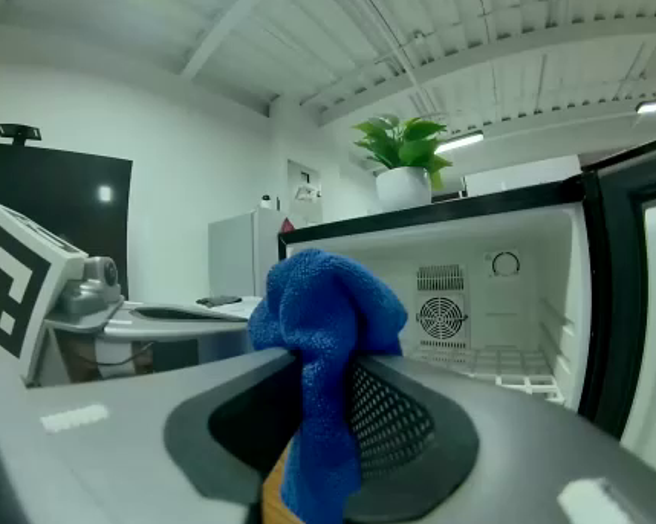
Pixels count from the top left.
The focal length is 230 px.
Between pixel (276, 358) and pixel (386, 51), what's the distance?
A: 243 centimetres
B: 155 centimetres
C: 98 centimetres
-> A
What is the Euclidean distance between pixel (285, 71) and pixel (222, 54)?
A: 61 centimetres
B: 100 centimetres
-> A
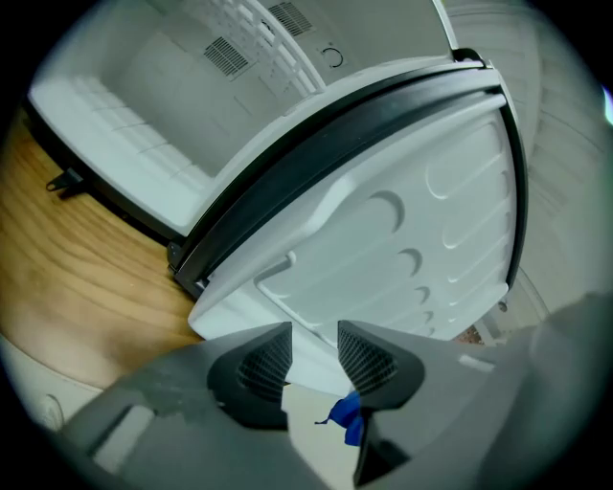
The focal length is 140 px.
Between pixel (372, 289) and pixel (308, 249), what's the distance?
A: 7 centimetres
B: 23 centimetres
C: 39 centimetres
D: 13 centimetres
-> A
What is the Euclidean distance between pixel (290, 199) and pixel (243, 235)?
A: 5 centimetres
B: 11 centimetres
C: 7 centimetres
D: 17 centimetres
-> A
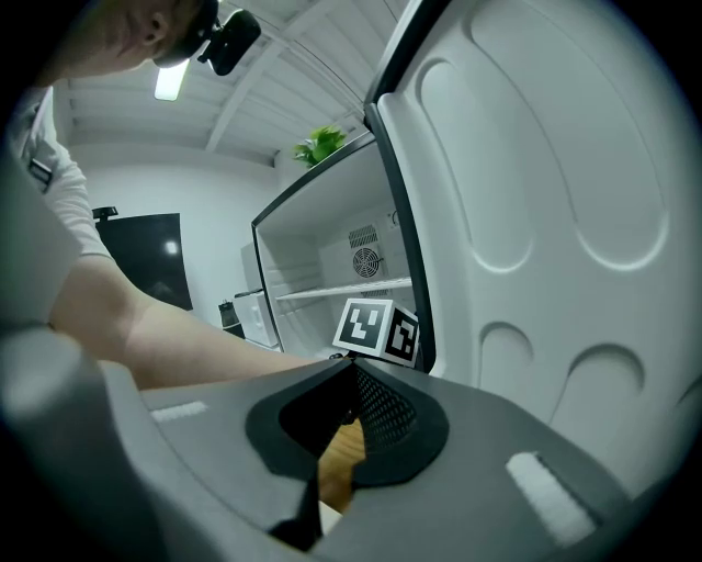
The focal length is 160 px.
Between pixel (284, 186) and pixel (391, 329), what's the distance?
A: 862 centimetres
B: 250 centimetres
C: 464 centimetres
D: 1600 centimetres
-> B
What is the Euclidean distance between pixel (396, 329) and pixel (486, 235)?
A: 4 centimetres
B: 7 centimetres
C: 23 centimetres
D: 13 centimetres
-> D
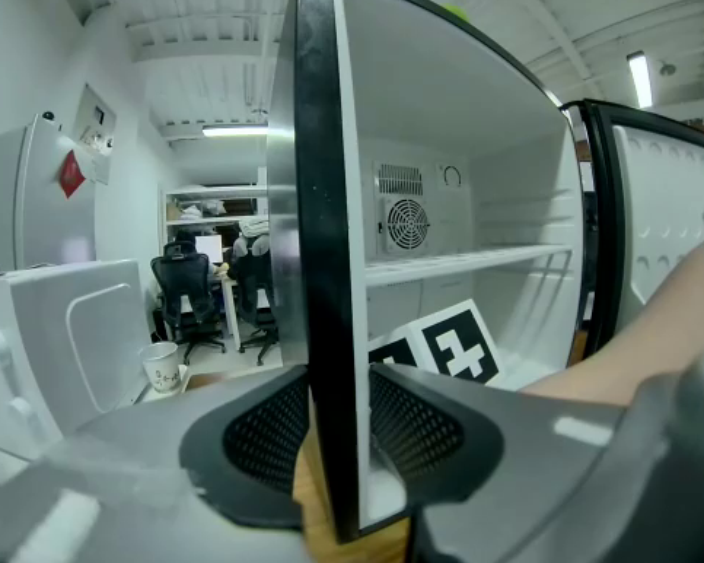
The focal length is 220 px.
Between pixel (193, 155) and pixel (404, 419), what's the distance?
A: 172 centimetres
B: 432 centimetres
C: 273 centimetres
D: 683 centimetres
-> B
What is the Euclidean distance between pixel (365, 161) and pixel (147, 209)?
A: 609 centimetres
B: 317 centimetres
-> B
